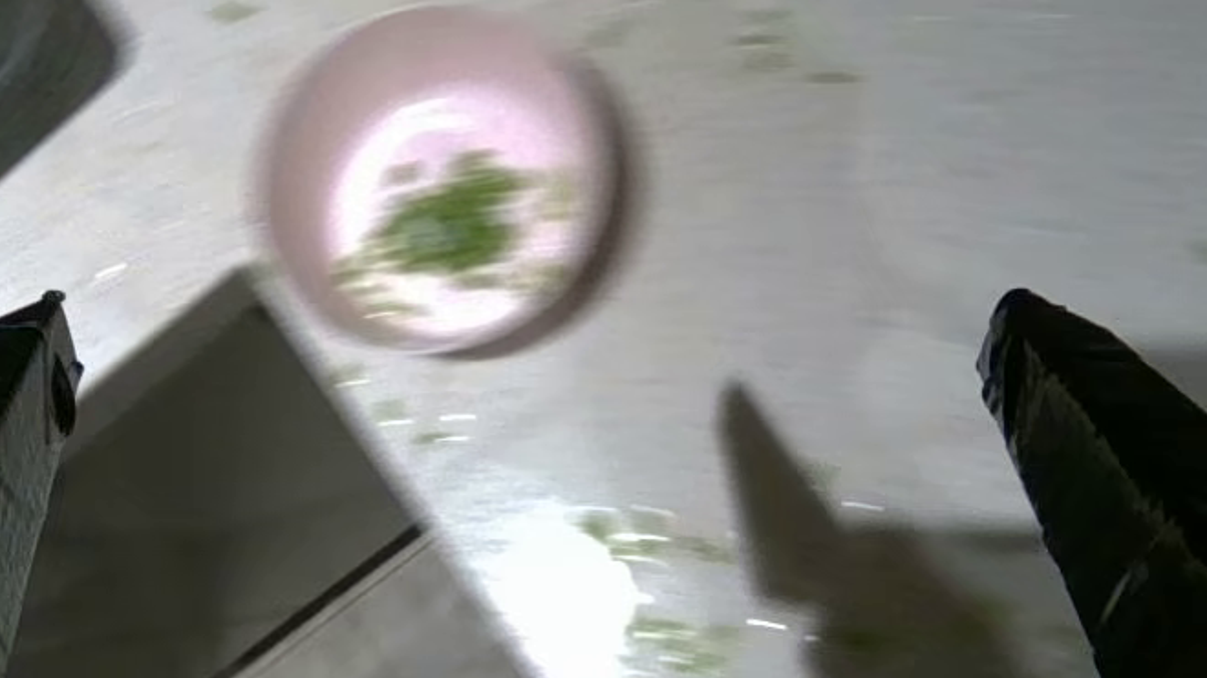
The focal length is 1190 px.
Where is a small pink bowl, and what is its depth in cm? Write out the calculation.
Location: (441, 81)
Opposite edges: (312, 304), (560, 56)
Span in the image = √((560 − 312)² + (304 − 56)²) = 351 px
Actual span ≈ 12.7 cm
Depth = focal length × actual span ÷ span in the image = 1190 × 12.7 ÷ 351 = 43.1 cm
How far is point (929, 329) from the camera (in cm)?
38.2
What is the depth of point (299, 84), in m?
0.430
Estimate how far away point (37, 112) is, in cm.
75.6
